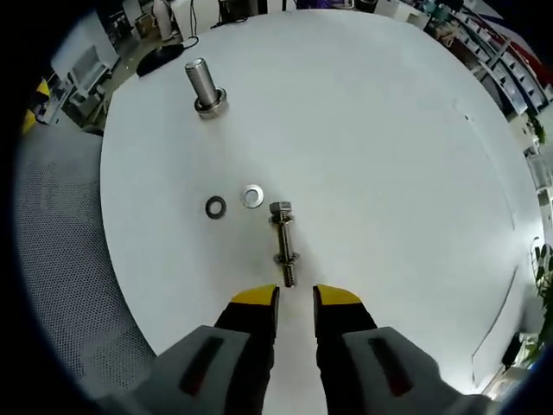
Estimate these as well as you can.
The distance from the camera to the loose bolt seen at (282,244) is 13.5 cm.
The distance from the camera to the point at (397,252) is 14.0 cm.
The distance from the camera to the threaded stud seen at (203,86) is 12.7 cm.
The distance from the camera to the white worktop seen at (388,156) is 16.3 cm.
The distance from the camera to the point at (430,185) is 15.6 cm.
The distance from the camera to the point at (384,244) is 14.2 cm.
